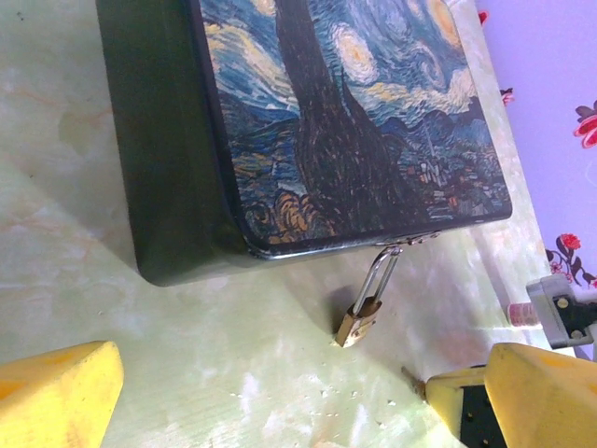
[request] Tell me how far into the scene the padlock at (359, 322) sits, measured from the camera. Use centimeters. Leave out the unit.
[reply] 22.2
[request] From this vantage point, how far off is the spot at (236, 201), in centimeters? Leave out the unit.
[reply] 10.8
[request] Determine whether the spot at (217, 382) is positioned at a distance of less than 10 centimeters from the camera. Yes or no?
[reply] no
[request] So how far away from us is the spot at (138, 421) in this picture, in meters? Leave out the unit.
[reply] 0.152
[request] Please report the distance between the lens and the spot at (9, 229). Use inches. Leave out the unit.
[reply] 5.5
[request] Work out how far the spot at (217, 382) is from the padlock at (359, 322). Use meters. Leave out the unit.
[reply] 0.090
